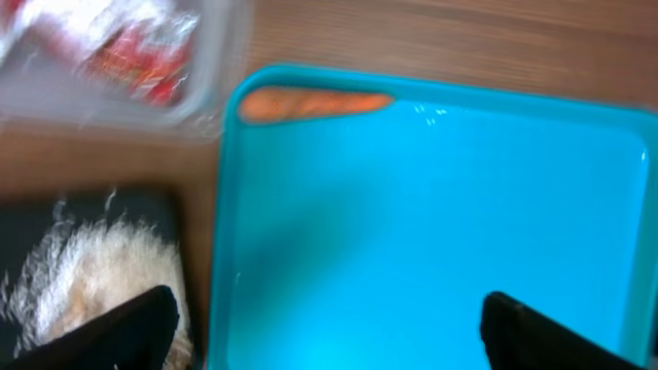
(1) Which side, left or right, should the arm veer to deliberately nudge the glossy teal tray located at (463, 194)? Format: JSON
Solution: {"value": "right"}
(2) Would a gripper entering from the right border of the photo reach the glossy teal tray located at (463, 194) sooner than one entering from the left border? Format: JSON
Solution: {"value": "yes"}
